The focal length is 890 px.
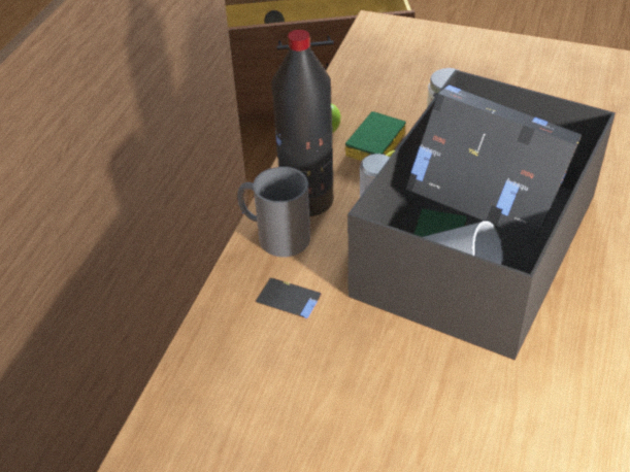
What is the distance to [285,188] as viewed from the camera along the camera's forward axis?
54.67 inches

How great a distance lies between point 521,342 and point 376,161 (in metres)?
0.342

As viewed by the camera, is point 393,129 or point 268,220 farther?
point 393,129

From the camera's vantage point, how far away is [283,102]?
1299 mm

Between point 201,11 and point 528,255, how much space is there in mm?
934

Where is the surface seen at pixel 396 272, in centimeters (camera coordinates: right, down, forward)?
(11.3, 5.1, 123.0)

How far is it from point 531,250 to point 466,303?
0.226 m

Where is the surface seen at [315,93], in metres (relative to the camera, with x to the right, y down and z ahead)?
(0.000, -0.206, 1.286)

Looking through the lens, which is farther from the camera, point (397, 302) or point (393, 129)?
point (393, 129)

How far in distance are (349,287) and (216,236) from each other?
1.002m

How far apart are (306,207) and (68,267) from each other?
1.651 ft

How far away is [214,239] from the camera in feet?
7.398

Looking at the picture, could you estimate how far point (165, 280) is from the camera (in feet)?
6.599

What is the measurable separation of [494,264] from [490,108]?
0.230 meters

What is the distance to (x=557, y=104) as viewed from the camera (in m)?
1.378

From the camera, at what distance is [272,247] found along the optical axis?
4.512 feet

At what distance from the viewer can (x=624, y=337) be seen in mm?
1250

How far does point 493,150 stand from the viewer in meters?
1.216

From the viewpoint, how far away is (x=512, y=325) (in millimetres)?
1182

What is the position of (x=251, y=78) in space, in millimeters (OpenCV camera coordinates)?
(-178, -436, 2479)
